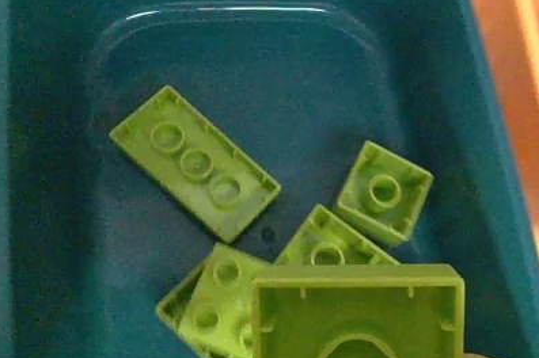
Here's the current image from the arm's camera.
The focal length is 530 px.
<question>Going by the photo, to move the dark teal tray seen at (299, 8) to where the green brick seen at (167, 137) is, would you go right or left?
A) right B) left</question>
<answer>B</answer>
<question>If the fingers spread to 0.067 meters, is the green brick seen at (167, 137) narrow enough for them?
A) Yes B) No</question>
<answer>A</answer>
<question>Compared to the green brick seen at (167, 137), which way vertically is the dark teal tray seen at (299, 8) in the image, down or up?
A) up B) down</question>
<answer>A</answer>
